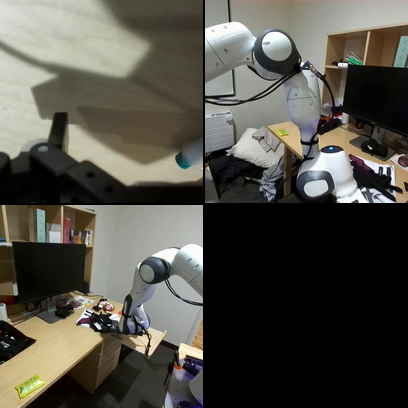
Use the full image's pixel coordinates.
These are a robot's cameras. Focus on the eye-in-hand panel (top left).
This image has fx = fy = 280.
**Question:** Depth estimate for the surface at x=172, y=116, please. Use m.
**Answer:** 0.174 m.

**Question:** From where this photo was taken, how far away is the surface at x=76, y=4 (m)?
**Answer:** 0.119 m.

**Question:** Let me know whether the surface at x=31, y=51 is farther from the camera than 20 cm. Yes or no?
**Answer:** No.

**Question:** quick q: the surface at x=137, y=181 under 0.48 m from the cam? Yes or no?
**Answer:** Yes.

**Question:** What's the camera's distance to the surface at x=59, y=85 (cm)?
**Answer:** 15.5 cm.

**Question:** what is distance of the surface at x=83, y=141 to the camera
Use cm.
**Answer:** 19.5 cm.

